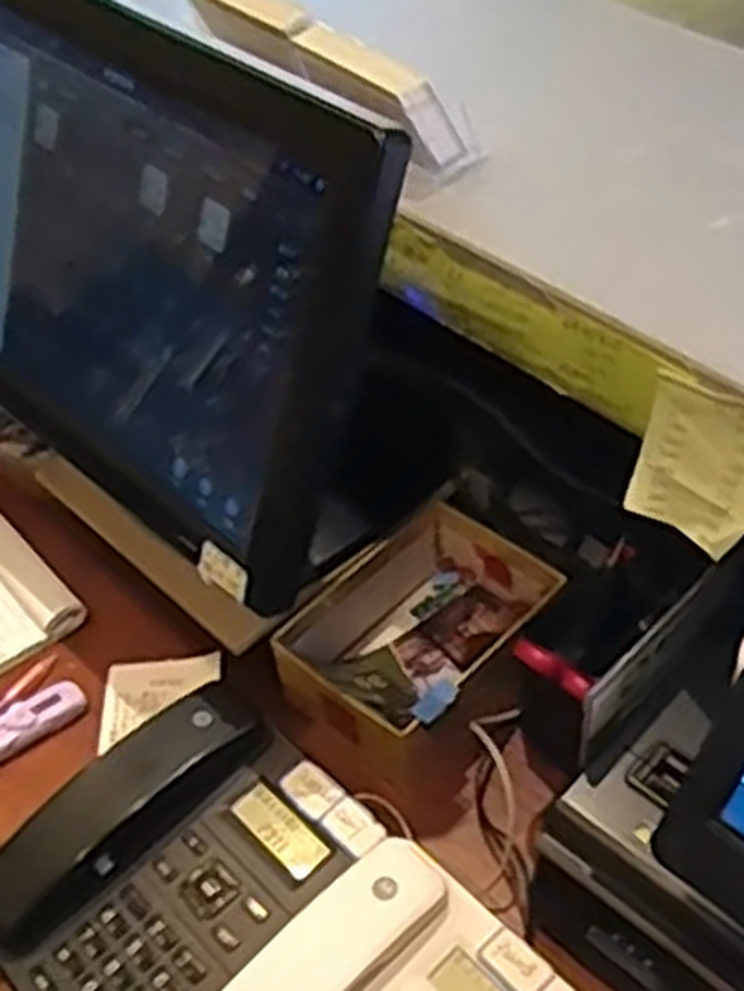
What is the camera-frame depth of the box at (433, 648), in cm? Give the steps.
Edges: (478, 521), (345, 735)
Real size across the view ~ 16.4 cm
Size in the image = sqrt((478 - 345)**2 + (735 - 521)**2) = 252 px
Focal length ~ 1180 px
Depth = focal length * real size / size in the image = 1180 * 16.4 / 252 = 76.8 cm
